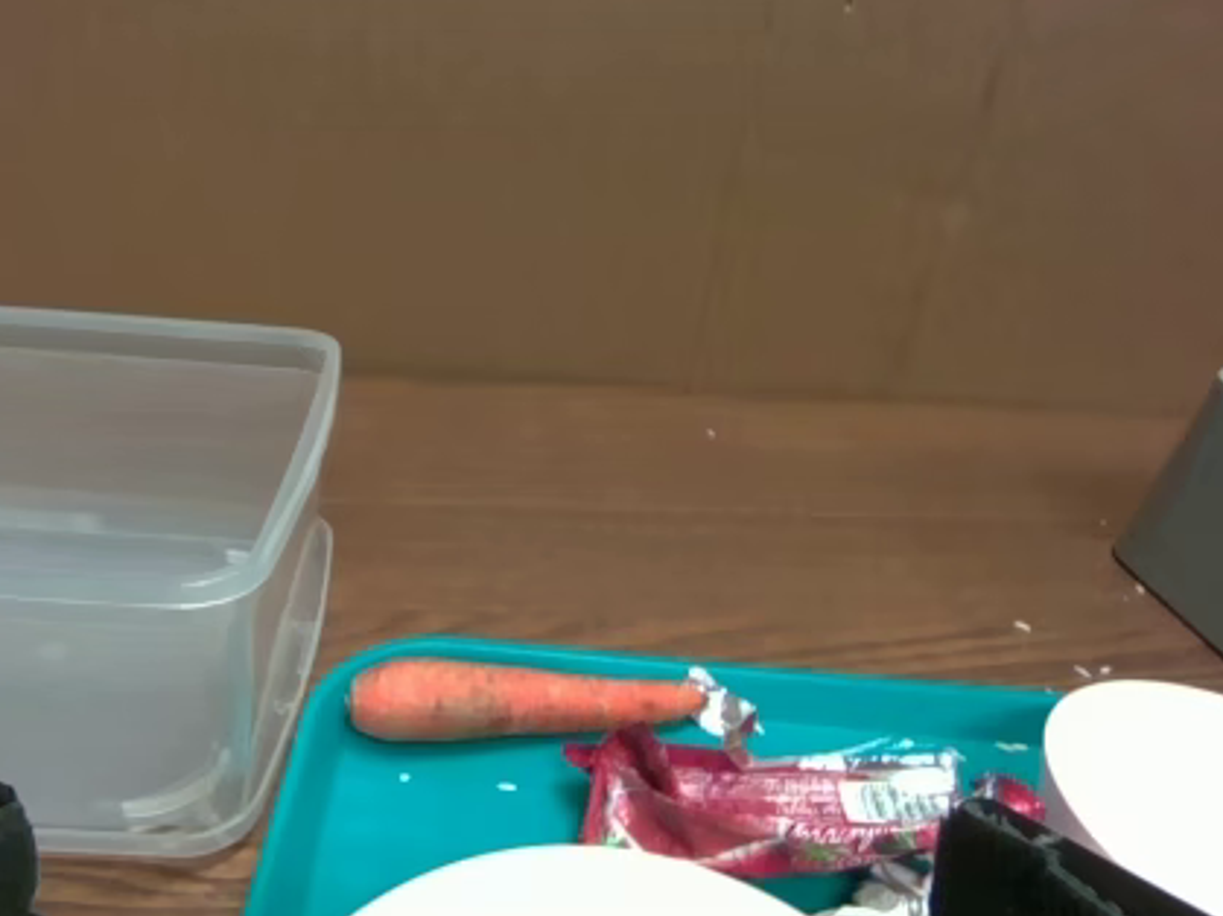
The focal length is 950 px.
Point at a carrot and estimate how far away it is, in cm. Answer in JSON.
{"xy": [415, 698], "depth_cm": 32.1}
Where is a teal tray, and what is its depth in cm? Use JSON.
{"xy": [389, 806], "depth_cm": 30.7}
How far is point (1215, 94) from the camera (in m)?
0.56
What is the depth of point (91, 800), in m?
0.29
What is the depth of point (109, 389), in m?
0.39
